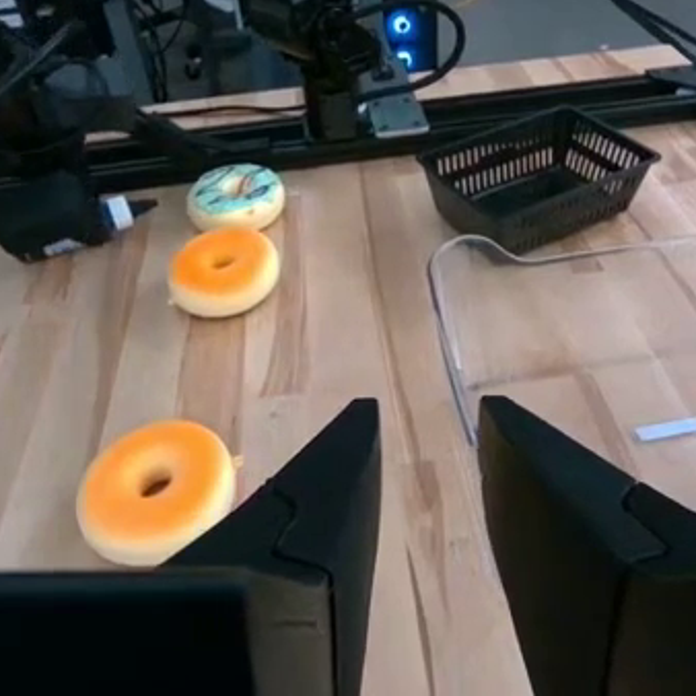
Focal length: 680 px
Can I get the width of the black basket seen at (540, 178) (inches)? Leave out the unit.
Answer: 6.4
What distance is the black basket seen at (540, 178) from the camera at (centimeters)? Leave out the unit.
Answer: 58.2
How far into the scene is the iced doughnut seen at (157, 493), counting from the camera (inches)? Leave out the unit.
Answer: 13.6
